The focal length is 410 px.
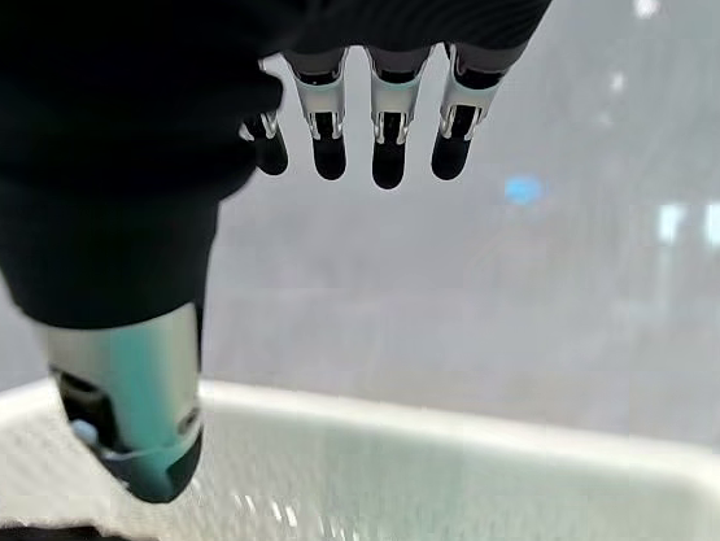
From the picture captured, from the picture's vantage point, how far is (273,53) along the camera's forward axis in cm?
6.7

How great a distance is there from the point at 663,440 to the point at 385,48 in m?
0.35

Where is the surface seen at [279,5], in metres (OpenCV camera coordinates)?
(-0.011, -0.037, 0.059)

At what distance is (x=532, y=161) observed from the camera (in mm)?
355

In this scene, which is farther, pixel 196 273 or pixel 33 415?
pixel 33 415

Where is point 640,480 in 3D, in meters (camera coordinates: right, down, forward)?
(0.136, 0.102, 0.194)

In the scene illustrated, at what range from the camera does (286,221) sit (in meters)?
0.45

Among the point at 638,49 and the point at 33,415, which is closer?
the point at 33,415

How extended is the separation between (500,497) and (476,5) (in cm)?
22.7

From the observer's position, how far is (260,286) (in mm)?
461

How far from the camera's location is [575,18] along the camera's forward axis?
34.4 cm

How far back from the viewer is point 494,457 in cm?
21.9

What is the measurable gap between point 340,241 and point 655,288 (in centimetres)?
27.4

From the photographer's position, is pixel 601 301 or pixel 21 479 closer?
pixel 21 479

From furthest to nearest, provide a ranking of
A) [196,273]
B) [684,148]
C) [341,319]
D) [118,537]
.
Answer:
[341,319], [684,148], [118,537], [196,273]

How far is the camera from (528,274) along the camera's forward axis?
35.0 centimetres

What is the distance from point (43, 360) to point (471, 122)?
2.380 feet

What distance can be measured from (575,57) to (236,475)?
416mm

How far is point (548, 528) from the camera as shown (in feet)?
0.67

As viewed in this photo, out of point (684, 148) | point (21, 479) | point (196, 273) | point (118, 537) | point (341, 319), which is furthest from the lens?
point (341, 319)

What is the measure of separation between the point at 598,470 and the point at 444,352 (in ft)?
0.58

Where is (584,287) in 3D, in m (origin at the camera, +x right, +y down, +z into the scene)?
(0.182, 0.014, 0.332)

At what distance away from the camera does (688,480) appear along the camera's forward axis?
0.584 feet
